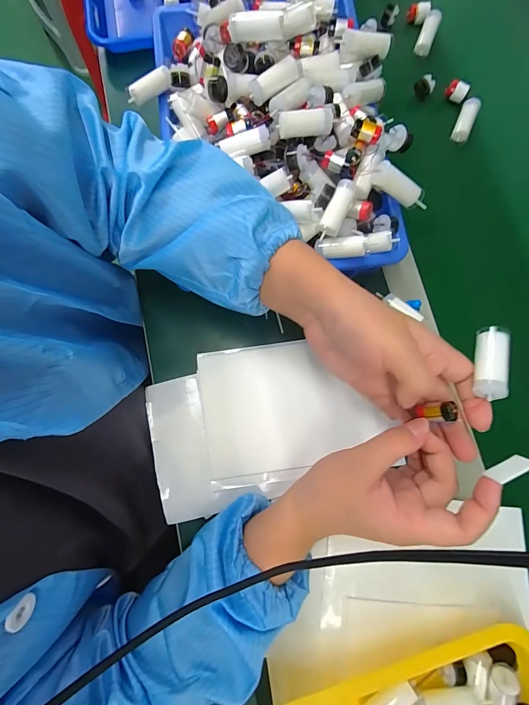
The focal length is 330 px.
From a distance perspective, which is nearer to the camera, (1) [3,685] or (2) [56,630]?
(1) [3,685]

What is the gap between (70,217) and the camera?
24.3 cm

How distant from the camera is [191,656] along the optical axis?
0.260 metres

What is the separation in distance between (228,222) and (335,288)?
0.310ft

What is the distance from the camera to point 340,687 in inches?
10.49

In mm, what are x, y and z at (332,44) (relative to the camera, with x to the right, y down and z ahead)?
(74, -338, 365)

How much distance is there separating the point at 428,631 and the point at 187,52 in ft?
2.088

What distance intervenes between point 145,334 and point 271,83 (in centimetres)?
29.1

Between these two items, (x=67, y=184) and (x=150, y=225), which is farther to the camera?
(x=150, y=225)

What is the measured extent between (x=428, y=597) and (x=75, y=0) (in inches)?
63.60

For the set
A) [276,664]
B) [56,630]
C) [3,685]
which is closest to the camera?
[3,685]

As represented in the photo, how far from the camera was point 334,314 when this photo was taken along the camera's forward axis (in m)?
0.244

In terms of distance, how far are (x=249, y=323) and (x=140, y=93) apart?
0.275 meters

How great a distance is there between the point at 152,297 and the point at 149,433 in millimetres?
159

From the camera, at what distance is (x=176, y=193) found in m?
0.269

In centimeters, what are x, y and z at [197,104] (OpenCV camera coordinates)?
(-6.6, -24.4, 32.7)

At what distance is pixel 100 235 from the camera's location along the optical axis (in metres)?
0.279

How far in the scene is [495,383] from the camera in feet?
0.764

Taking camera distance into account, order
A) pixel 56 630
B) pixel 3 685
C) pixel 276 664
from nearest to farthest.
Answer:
1. pixel 3 685
2. pixel 56 630
3. pixel 276 664

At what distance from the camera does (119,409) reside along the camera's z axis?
0.307 metres

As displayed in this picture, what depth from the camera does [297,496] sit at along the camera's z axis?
278 millimetres

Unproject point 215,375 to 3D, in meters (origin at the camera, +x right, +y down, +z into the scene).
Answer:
(-0.056, 0.026, 0.382)

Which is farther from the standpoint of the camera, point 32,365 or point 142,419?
point 142,419
